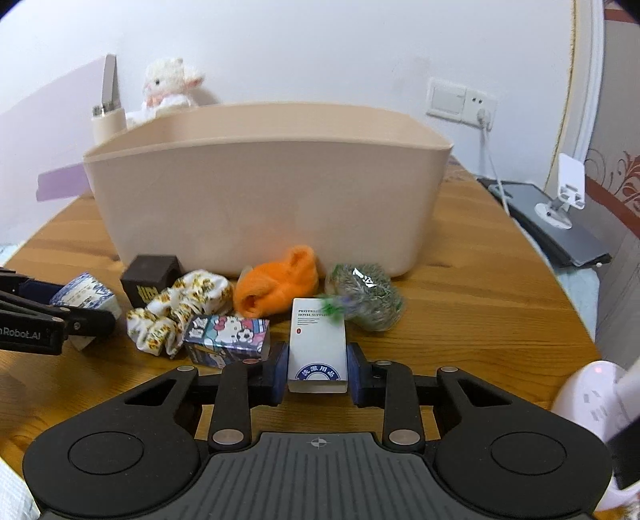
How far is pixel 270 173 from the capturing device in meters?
0.168

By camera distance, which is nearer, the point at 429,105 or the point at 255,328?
the point at 255,328

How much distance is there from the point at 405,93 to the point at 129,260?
24.51 inches

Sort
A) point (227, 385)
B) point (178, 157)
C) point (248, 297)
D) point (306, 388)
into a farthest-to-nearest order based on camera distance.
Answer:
point (248, 297)
point (178, 157)
point (306, 388)
point (227, 385)

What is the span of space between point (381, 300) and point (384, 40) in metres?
0.598

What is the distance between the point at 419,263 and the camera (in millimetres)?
270

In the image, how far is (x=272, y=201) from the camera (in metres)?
0.182

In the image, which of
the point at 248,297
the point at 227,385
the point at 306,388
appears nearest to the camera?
the point at 227,385

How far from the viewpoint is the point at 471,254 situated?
28.8cm

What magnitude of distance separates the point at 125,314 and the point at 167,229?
78 mm

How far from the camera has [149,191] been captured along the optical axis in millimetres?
172

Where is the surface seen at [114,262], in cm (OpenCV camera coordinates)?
(-21.2, -1.9, 25.3)

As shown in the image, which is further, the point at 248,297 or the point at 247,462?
the point at 248,297

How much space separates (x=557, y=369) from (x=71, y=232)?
56.5 cm

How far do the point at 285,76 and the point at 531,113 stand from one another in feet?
1.970

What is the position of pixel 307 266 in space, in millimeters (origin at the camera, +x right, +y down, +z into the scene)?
(-9, -10, 193)

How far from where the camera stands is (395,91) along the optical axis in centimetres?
54.6

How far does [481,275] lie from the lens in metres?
0.260

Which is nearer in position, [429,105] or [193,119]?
[193,119]

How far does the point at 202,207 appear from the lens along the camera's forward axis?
0.183 metres

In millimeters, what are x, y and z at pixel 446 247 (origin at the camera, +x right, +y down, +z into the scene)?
(131, -35, 293)

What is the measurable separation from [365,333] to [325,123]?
0.254 meters

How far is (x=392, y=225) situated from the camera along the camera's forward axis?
20.0cm
